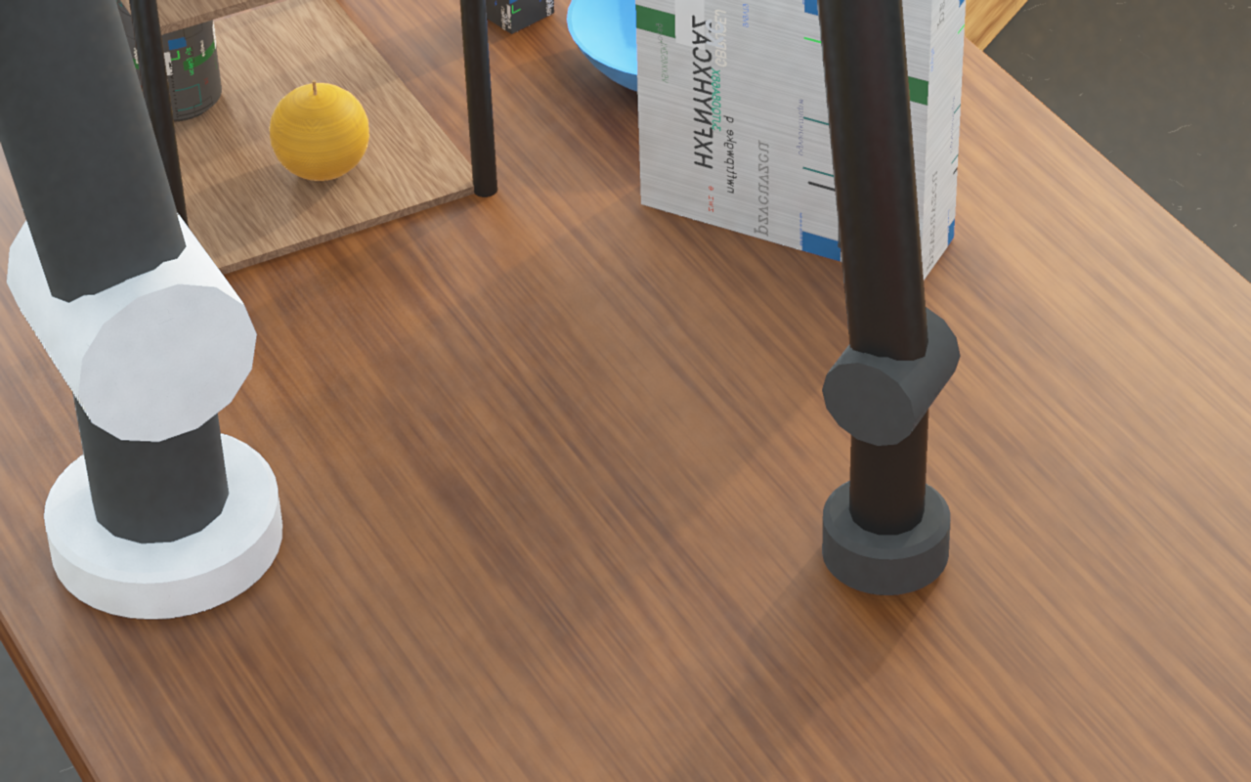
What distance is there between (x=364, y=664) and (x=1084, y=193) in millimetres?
601

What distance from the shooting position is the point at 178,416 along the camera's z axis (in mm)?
1718

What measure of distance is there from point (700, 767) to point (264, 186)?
58.1 centimetres

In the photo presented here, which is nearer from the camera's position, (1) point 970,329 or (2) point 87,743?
(2) point 87,743

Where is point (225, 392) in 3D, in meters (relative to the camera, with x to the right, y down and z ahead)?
(-0.213, 0.001, 1.724)

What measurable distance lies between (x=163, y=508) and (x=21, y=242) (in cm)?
16.5

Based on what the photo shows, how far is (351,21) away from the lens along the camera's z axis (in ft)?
7.33

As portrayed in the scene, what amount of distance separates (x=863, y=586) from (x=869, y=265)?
21.2cm

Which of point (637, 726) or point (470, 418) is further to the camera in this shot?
point (470, 418)

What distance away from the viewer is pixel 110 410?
1693 millimetres

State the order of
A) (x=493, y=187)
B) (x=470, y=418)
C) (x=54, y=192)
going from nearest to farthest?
1. (x=54, y=192)
2. (x=470, y=418)
3. (x=493, y=187)

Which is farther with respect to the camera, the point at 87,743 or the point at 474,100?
the point at 474,100

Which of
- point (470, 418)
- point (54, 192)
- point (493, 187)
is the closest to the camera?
point (54, 192)

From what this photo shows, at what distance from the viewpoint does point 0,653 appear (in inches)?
114.94

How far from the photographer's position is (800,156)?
198.6 centimetres

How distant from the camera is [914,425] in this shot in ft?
5.61

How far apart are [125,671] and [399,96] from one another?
1.787ft

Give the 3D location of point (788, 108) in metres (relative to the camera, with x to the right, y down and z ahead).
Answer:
(0.099, -0.171, 1.968)

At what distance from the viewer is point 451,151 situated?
211.4 centimetres

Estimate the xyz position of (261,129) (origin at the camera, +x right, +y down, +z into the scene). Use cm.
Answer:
(-24.0, -17.3, 213.9)

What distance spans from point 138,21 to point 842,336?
461 millimetres

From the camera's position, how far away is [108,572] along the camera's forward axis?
1.77m

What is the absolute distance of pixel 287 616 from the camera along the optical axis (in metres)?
1.79
